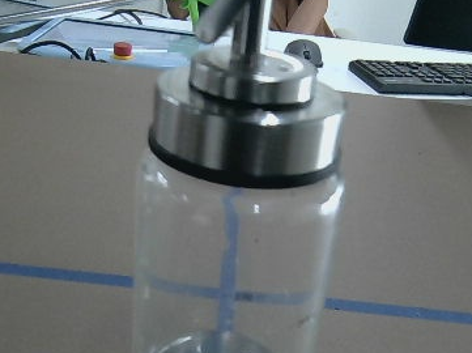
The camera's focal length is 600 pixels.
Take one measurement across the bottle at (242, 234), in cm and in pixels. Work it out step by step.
Physical size ~ 5.7 cm
Edges: (135, 231), (333, 238)
Apparent size = sqrt((333 - 135)**2 + (238 - 231)**2) = 198 px
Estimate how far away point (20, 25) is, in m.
1.031
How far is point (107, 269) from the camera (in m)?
0.362
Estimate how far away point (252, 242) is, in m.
0.155
